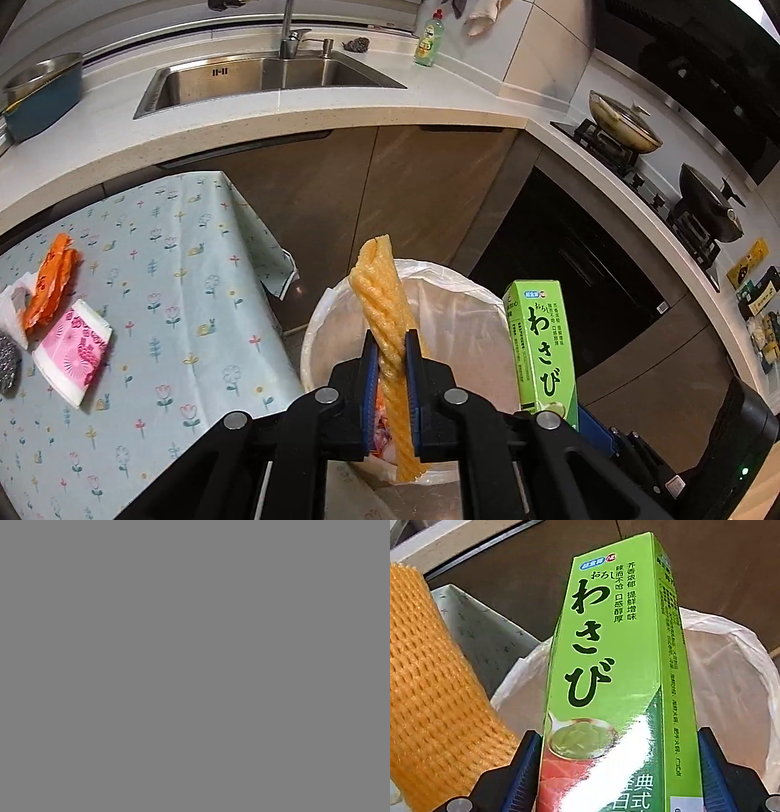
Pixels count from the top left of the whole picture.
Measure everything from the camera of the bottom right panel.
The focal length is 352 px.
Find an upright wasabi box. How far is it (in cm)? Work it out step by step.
Pixel: (622, 724)
Edge pixels: (542, 755), (698, 755)
Span in the image = 698 - 542 = 156 px
Physical span ≈ 5.0 cm
Distance = focal length * physical span / span in the image = 352 * 5.0 / 156 = 11.3 cm
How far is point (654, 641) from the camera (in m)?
0.120
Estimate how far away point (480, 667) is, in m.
0.407
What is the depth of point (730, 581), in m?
0.794
